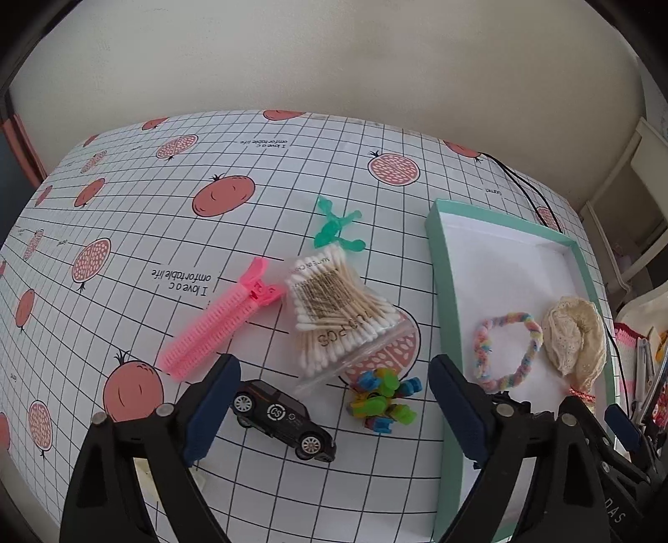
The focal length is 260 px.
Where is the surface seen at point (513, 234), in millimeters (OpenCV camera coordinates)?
(205, -60, 235)

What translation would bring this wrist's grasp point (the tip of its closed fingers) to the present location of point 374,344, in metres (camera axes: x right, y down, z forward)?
(0.028, 0.003, 0.033)

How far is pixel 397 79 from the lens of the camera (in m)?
0.31

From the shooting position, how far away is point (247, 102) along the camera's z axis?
385 millimetres

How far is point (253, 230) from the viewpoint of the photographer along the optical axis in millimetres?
223

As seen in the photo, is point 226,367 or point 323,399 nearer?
point 226,367

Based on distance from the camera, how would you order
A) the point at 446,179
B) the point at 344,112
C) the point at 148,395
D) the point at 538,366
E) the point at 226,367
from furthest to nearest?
the point at 344,112 > the point at 446,179 > the point at 538,366 > the point at 148,395 > the point at 226,367

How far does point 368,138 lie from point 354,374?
305 mm

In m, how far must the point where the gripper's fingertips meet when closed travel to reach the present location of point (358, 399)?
0.03

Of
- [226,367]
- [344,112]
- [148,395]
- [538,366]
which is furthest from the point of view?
[344,112]

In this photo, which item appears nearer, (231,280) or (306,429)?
(306,429)

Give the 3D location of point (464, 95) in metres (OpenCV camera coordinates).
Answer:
(0.220, -0.320, 0.294)

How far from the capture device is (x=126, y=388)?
5.70 inches

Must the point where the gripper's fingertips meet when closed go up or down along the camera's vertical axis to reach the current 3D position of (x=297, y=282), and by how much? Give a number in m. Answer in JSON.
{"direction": "up", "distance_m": 0.038}

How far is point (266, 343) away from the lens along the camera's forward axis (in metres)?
0.18

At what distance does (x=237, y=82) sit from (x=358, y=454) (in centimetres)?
57.4

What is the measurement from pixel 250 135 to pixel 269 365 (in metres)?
0.31

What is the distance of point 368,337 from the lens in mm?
160

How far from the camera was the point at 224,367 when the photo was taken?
9.5 cm

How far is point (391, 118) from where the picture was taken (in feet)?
1.23

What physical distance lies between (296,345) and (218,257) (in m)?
0.11

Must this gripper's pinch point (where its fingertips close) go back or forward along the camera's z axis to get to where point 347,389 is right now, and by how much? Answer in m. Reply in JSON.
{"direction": "forward", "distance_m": 0.034}

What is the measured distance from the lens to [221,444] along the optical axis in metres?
0.14

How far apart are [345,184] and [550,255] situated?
10.76 inches

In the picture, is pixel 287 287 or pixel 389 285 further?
pixel 389 285

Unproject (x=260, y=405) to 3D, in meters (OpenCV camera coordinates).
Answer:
(-0.040, 0.066, 0.128)

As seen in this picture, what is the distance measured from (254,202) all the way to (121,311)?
170 millimetres
